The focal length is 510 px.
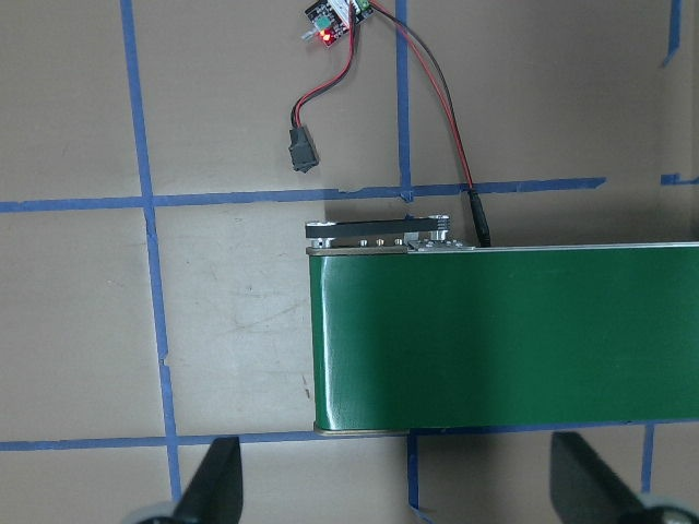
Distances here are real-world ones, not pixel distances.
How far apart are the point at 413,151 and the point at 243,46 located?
0.583 ft

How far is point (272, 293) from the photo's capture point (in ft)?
1.591

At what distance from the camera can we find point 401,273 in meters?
0.408

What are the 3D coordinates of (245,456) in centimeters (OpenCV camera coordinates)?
(-10.8, 19.5, 51.1)

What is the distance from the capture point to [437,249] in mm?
410

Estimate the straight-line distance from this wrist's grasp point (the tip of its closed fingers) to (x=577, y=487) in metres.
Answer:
0.055

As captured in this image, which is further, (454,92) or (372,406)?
(454,92)

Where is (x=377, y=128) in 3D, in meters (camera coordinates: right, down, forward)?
(0.023, -0.124, 0.461)

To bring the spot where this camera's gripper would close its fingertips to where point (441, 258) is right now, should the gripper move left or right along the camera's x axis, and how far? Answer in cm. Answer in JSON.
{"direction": "right", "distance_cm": 5.9}

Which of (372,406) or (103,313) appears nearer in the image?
(372,406)

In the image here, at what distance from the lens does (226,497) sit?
0.130 m

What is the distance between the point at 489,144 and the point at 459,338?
182 mm

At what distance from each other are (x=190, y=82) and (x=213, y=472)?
407 millimetres

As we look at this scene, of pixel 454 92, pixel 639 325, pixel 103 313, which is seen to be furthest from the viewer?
pixel 103 313

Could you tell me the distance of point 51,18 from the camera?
442 mm

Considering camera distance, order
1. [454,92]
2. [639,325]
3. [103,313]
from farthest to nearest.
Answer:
[103,313] > [454,92] > [639,325]

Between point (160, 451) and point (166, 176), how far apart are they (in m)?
0.274

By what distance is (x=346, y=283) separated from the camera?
0.409 meters

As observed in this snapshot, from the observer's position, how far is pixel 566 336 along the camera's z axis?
419 mm

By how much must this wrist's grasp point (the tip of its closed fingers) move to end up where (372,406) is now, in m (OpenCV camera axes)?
(0.005, 0.062, 0.264)

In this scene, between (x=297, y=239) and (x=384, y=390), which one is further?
(x=297, y=239)

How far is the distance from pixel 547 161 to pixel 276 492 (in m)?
0.421

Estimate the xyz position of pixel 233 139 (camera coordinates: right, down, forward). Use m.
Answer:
(-0.108, -0.114, 0.461)

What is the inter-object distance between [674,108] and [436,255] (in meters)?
0.270

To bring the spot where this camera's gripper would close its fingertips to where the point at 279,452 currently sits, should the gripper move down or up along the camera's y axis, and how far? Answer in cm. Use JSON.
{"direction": "down", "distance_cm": 13.3}

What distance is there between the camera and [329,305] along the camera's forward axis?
41.2cm

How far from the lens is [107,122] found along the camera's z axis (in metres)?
0.457
